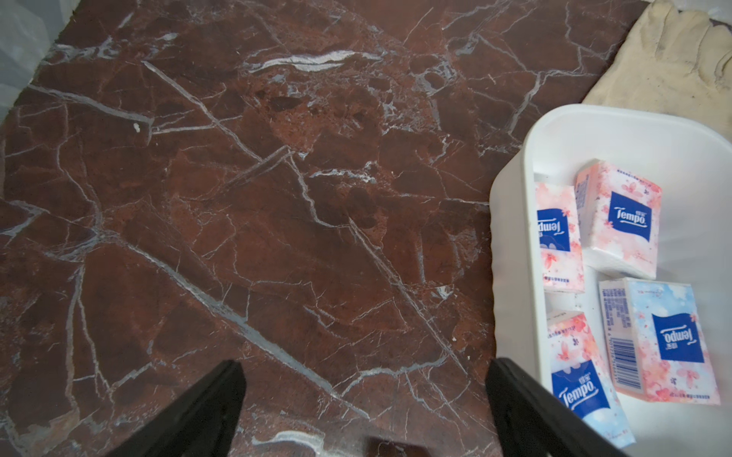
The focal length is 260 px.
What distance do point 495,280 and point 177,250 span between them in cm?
23.9

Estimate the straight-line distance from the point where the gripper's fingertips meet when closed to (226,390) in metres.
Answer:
0.047

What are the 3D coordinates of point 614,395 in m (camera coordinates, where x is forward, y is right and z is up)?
(0.161, 0.157, -0.100)

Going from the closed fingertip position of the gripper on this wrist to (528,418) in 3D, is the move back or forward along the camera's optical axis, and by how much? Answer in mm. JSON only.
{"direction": "back", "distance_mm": 23}

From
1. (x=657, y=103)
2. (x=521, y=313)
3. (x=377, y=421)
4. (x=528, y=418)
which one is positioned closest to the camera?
(x=528, y=418)

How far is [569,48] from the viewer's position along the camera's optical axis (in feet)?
0.896

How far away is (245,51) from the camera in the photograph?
9.39 inches

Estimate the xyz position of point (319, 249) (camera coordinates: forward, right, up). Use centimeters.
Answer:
(20.0, -3.5, -1.7)

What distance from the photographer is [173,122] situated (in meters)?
0.216

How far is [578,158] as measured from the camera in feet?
0.696

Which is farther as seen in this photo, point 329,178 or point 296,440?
point 329,178

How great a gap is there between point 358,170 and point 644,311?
0.743 ft

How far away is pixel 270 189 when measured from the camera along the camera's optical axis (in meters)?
0.209

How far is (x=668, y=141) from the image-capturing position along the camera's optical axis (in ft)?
0.604

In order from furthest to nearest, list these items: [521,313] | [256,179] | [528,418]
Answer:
1. [256,179]
2. [521,313]
3. [528,418]

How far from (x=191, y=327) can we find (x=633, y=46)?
0.481 m

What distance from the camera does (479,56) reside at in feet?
0.853

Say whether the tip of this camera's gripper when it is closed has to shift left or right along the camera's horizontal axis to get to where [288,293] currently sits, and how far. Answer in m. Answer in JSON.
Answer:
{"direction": "left", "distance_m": 0.057}

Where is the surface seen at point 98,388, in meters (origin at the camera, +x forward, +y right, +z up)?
(0.167, -0.173, -0.099)

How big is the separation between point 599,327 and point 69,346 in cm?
38.0

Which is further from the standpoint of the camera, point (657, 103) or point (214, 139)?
point (657, 103)

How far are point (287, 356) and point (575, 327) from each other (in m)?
0.195

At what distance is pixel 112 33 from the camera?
0.232m

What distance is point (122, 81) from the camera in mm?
221

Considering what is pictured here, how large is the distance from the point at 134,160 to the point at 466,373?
300 mm

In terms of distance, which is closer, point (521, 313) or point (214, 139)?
point (521, 313)

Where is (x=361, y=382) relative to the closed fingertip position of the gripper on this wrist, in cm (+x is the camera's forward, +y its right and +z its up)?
(8.5, -0.2, -5.2)
